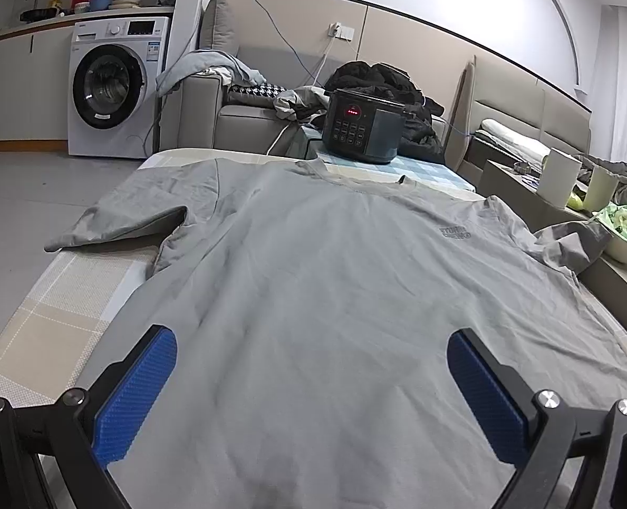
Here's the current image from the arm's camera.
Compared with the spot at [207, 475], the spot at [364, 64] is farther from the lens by 68in.
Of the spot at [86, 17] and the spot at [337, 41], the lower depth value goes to the spot at [86, 17].
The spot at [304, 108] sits 57in from the camera.
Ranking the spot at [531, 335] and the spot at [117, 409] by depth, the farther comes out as the spot at [531, 335].
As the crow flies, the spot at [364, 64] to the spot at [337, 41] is 11in.
